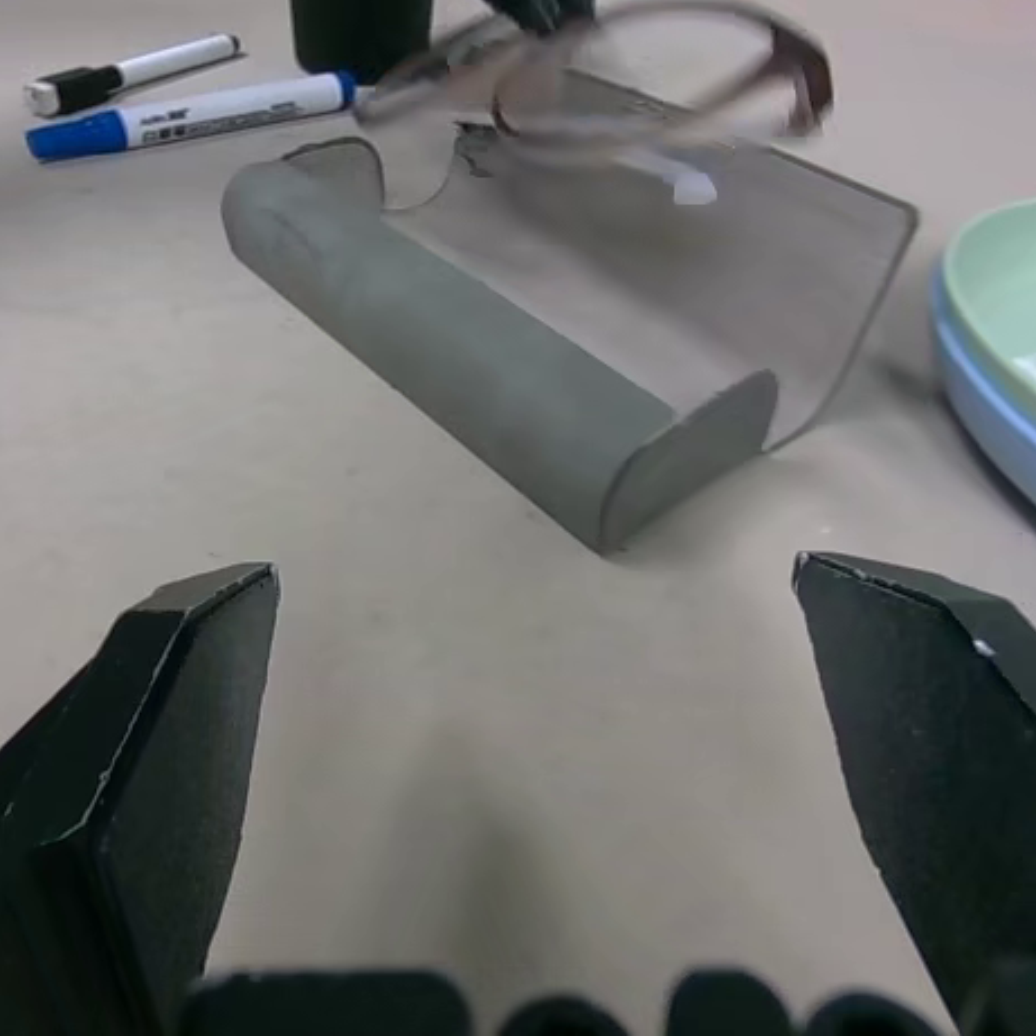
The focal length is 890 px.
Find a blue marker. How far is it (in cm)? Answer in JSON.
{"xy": [259, 104], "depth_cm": 33.3}
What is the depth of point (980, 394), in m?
0.193
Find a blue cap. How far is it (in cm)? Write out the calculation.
Position in the image: (95, 135)
Endpoints: (28, 143), (124, 129)
Size in the image = √((124 - 28)² + (143 - 129)²) = 97 px
Actual size ≈ 3.1 cm
Distance from the camera = focal length × actual size / size in the image = 890 × 3.1 / 97 = 28.4 cm
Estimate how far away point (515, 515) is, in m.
0.188
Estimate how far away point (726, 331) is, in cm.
23.4
